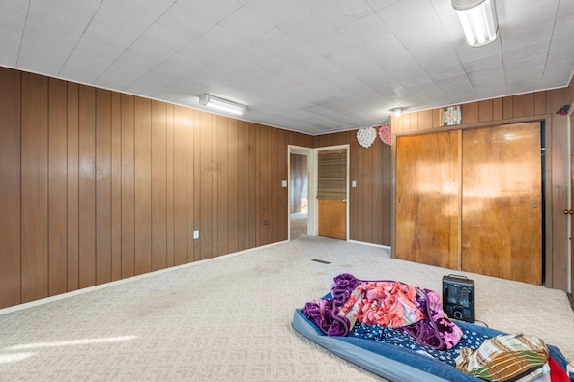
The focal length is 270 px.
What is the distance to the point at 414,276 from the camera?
3.71 meters

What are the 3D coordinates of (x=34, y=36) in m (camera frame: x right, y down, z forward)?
(-2.00, -1.23, 2.17)

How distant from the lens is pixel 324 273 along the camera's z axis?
152 inches

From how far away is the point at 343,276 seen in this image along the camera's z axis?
3.01 meters

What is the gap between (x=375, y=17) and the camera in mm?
1875

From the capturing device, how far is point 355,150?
19.0 feet

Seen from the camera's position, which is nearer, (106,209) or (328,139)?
(106,209)

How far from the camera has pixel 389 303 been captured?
2.44 meters

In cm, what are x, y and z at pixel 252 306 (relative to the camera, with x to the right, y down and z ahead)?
(-35, 120, 287)

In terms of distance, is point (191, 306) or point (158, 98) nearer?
point (191, 306)

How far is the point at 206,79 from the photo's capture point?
3.05 meters

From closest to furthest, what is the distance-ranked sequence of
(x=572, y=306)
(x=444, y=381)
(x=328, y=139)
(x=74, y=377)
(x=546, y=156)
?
(x=444, y=381)
(x=74, y=377)
(x=572, y=306)
(x=546, y=156)
(x=328, y=139)

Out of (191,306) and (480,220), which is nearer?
(191,306)

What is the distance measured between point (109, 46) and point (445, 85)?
3524 mm

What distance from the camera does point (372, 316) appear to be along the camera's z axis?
2.37 m

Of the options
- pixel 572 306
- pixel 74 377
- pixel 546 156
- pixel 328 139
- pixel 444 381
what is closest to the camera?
pixel 444 381

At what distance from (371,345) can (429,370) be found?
1.28 ft

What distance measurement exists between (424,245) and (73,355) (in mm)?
4370

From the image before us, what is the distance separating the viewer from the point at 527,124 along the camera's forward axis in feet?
11.3

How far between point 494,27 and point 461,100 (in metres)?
2.21

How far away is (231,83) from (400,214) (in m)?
3.34

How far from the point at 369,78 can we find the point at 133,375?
335 centimetres

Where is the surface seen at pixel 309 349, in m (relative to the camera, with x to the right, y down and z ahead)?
(0.18, 1.23, 2.12)
